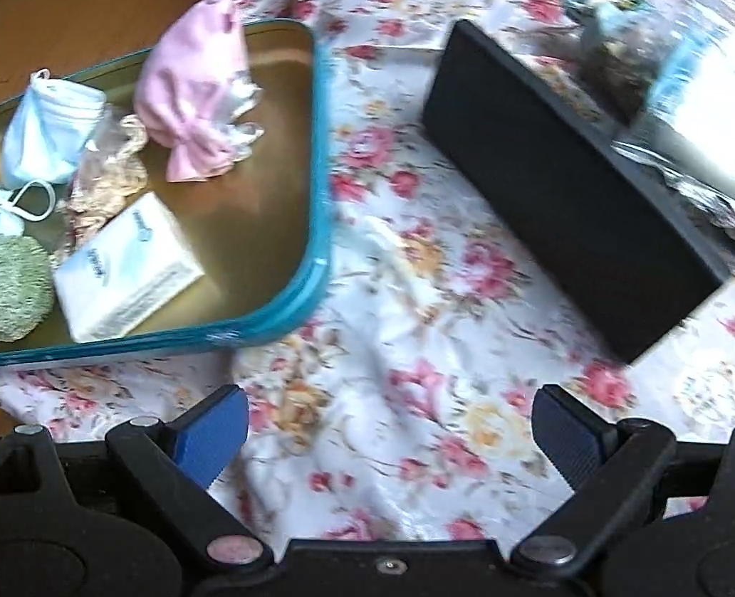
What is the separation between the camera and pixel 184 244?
0.887 ft

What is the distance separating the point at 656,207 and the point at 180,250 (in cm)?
21.6

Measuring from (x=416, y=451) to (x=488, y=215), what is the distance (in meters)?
0.119

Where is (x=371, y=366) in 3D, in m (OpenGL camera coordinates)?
(0.002, -0.030, -0.234)

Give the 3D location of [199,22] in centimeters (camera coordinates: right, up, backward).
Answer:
(-10.1, 16.0, -27.1)

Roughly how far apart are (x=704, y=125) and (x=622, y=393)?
0.410 ft

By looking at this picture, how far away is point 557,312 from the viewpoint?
23.4cm

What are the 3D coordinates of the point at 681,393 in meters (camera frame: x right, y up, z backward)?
(0.144, -0.046, -0.212)

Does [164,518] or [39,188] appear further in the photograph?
[39,188]

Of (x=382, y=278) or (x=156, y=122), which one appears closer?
(x=382, y=278)

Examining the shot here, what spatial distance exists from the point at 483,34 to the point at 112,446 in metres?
0.225

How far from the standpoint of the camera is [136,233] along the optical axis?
25.6cm

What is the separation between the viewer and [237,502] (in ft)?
0.826

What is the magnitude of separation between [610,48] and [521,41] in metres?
0.067

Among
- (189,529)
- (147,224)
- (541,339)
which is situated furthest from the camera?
(147,224)

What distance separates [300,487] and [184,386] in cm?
11.6

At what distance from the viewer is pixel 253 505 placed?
23.1cm

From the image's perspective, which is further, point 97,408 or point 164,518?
point 97,408

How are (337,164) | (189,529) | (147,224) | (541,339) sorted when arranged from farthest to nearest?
1. (337,164)
2. (147,224)
3. (541,339)
4. (189,529)

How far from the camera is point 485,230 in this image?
254 mm

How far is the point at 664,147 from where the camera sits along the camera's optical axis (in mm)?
191

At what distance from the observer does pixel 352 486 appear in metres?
0.217

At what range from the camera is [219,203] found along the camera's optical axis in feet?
0.956
